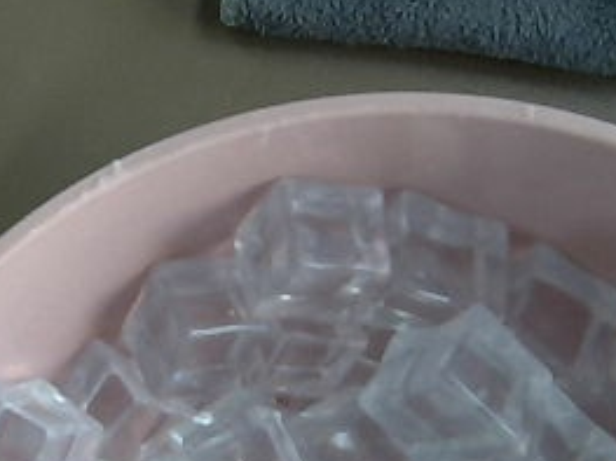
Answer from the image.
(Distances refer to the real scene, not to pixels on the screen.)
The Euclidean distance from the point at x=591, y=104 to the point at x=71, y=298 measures 5.9 inches.
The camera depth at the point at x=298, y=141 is 7.3 inches.
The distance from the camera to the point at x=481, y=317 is 8.1 inches.
